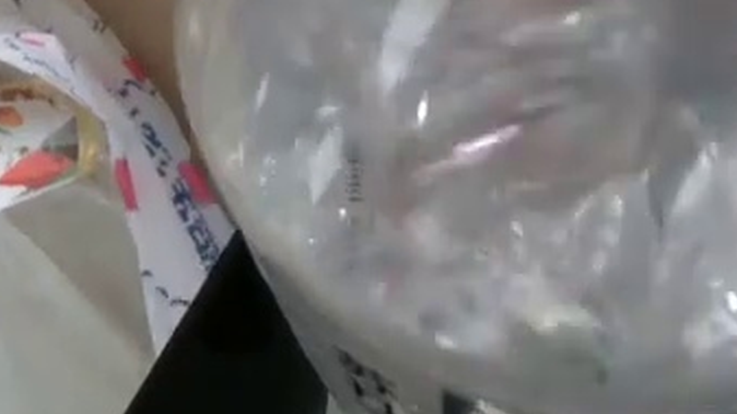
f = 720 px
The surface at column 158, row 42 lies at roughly 43.4 cm from the camera.
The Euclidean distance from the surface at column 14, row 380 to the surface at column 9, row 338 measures 2.6 cm.
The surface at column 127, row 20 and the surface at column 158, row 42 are 2.6 cm apart.
